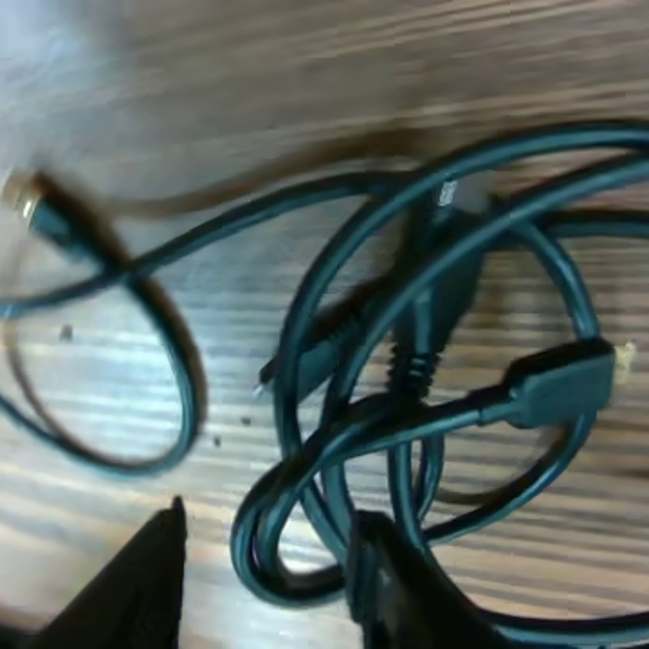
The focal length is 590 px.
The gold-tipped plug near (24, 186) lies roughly 5.6 in from the fingertips.
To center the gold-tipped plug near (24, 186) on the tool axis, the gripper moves 3.1 in left and 1.3 in up.
